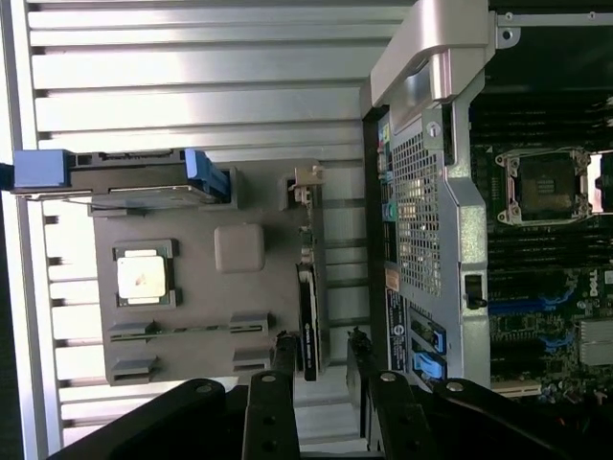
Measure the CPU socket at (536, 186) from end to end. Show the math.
Physical span ≈ 8.0 cm
Endpoints: (506, 188), (587, 185)
Span in the image = √((587 − 506)² + (188 − 185)²) = 81 px
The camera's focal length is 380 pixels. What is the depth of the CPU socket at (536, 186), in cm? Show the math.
Distance from the camera = focal length × physical span / span in the image = 380 × 8.0 / 81 = 37.5 cm
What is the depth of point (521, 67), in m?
0.291
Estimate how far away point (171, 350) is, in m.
0.362
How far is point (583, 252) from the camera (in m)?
0.371
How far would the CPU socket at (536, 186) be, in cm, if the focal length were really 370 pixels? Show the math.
Distance from the camera = focal length × physical span / span in the image = 370 × 8.0 / 81 = 36.5 cm
